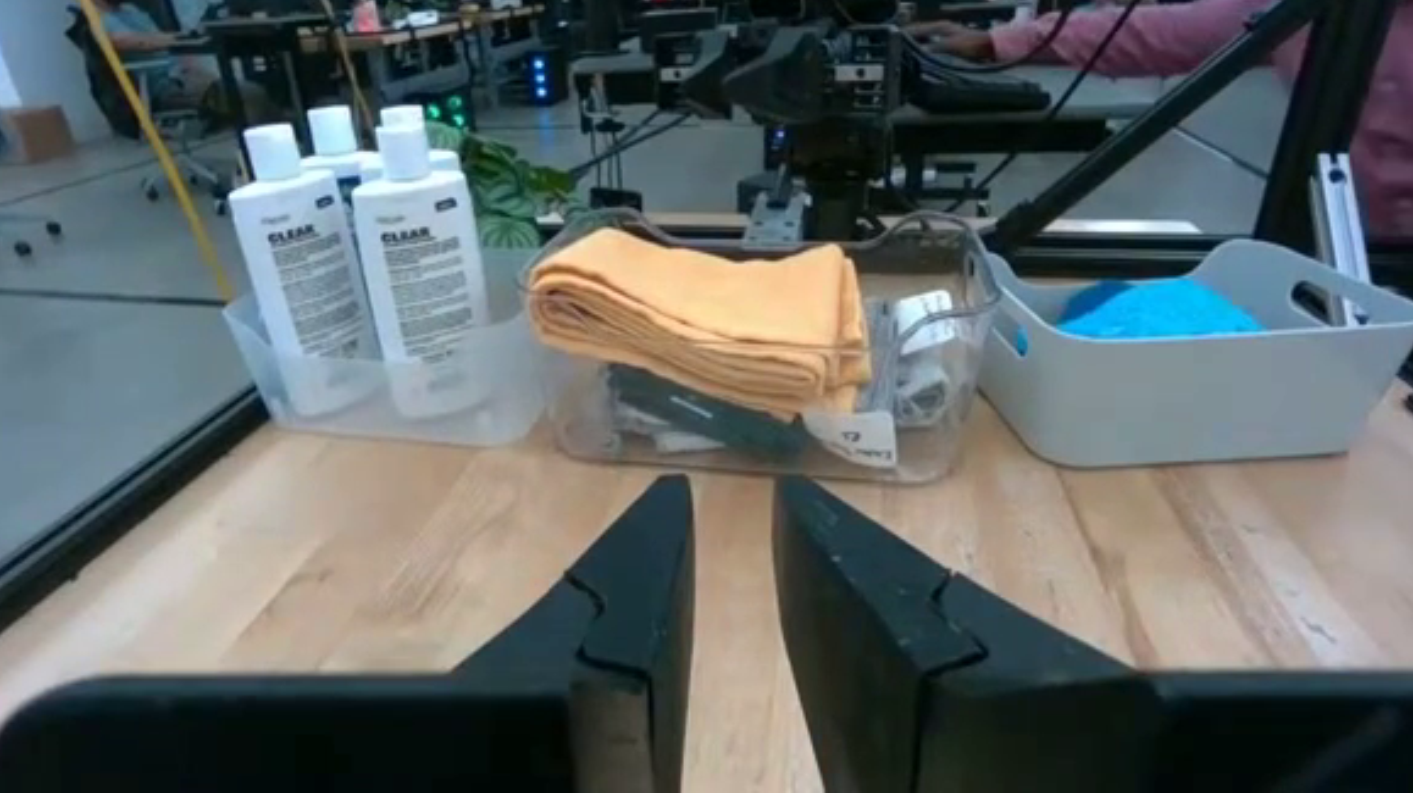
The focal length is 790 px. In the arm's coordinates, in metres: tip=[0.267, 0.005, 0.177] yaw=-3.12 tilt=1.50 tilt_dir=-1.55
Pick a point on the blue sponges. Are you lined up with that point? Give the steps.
Blue sponges: pixel (1160, 308)
Where the gripper would land, going straight down: below the picture
Gap right in the picture ≈ 0.273 m
Gap up in the picture ≈ 0.324 m
Picture right, in the arm's axes = (cos(yaw), sin(yaw)) = (cos(-3.12), sin(-3.12)) = (-1.000, -0.022)
Picture up, in the arm's axes = (-sin(yaw), cos(yaw)) = (0.022, -1.000)
Move = gap right × picture right + gap up × picture up = 0.273 × (-1.000, -0.022) + 0.324 × (0.022, -1.000) = (-0.266, -0.330) m
Target = tip + move = (0.267, 0.005) + (-0.266, -0.330) = (0.001, -0.325) m
Distance to move = √((-0.266)² + (-0.330)²) = 0.424 m
Lined up (within 0.02 m)? 0.424 ≥ 0.02, so no
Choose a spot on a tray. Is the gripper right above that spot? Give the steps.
Tray: pixel (1160, 391)
Where the gripper would land, going straight down: below the picture
Gap right in the picture ≈ 0.247 m
Gap up in the picture ≈ 0.271 m
Picture right, in the arm's axes = (cos(yaw), sin(yaw)) = (cos(-3.12), sin(-3.12)) = (-1.000, -0.022)
Picture up, in the arm's axes = (-sin(yaw), cos(yaw)) = (0.022, -1.000)
Move = gap right × picture right + gap up × picture up = 0.247 × (-1.000, -0.022) + 0.271 × (0.022, -1.000) = (-0.241, -0.276) m
Target = tip + move = (0.267, 0.005) + (-0.241, -0.276) = (0.026, -0.271) m
Distance to move = √((-0.241)² + (-0.276)²) = 0.366 m
Lined up (within 0.02 m)? 0.366 ≥ 0.02, so no
